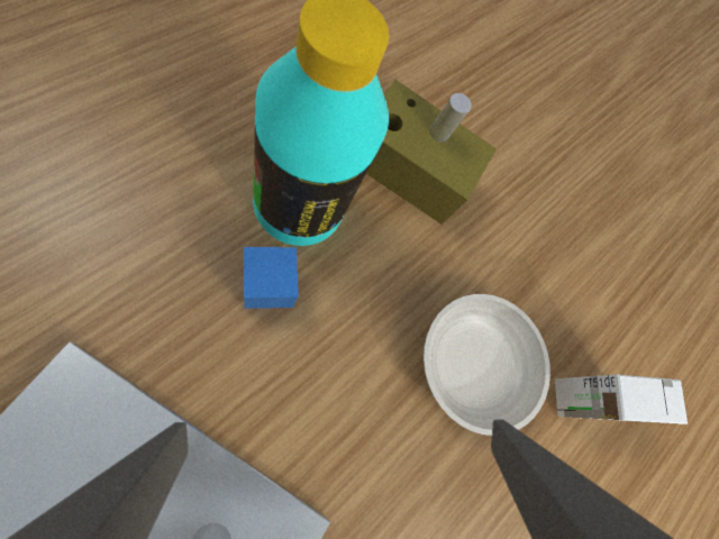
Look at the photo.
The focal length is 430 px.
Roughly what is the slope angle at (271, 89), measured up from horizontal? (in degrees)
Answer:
61°
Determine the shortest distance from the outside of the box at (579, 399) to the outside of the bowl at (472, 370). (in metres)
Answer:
0.018 m
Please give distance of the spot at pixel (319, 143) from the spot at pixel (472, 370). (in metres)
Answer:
0.168 m
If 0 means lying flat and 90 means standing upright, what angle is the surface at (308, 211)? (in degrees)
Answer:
90°
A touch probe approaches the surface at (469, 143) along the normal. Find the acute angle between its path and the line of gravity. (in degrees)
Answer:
0°
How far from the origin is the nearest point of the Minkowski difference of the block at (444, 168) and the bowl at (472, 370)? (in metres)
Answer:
0.053 m
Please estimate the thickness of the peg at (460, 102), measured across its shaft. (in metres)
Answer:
0.013 m
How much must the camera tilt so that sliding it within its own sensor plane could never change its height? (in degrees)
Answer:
22°
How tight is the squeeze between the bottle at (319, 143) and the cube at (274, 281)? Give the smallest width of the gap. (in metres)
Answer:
0.011 m
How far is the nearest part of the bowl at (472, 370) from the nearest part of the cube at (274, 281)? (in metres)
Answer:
0.076 m
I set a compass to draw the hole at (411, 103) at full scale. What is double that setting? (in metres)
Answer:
0.006 m
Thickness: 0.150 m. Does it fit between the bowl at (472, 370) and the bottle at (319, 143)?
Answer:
no
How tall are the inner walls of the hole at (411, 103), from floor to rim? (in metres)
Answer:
0.005 m
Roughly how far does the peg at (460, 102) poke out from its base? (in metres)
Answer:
0.029 m
